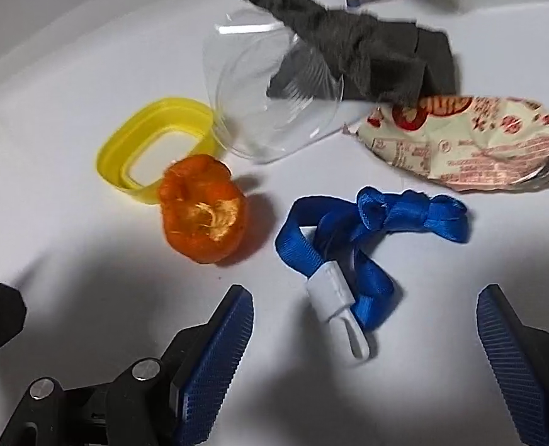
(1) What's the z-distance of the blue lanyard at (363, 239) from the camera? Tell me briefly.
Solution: Estimated at 0.160 m.
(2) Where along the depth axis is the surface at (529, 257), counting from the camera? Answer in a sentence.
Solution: The camera is 0.136 m from the surface at (529, 257).
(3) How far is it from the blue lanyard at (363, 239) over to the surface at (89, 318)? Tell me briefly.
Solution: Around 0.141 m.
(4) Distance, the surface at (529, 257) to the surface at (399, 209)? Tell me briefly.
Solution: Looks like 0.061 m.
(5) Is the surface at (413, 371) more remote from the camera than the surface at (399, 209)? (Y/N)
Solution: N
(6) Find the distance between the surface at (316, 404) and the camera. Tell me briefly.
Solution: Depth: 0.129 m.
